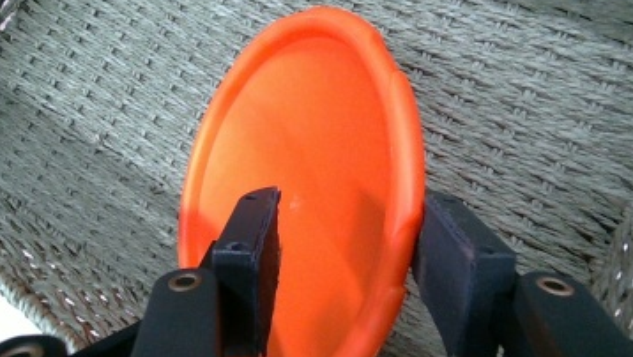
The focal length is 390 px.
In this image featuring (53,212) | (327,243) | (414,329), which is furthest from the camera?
(53,212)

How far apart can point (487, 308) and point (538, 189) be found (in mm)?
125

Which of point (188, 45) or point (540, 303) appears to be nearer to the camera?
point (540, 303)

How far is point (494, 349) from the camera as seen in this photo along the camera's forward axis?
0.074 m

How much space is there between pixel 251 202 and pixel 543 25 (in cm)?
17.6

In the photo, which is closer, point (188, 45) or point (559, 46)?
point (559, 46)

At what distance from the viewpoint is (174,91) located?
228 millimetres

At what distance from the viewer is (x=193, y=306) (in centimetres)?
6.2

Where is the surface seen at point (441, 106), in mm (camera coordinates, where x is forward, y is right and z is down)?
(192, 61, -35)

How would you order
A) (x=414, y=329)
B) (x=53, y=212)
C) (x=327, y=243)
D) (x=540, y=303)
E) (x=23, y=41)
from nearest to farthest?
1. (x=540, y=303)
2. (x=327, y=243)
3. (x=414, y=329)
4. (x=53, y=212)
5. (x=23, y=41)

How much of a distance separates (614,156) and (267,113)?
15.6 cm

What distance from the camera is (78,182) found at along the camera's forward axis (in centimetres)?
22.8

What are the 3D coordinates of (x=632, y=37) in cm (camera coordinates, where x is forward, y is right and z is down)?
(17.9, 14.3, -6.4)

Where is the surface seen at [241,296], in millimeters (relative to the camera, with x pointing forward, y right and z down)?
(72, -14, 22)

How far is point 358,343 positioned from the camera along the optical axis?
0.304ft

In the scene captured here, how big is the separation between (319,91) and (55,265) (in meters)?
0.154

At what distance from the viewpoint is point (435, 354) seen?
170 mm

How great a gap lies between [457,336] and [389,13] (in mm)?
179

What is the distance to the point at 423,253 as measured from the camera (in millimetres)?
91

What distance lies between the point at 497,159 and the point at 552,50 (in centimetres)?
5.9

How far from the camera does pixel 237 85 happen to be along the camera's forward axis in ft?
0.619

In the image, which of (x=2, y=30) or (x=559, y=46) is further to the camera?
(x=2, y=30)

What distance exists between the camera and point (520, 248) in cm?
17.1
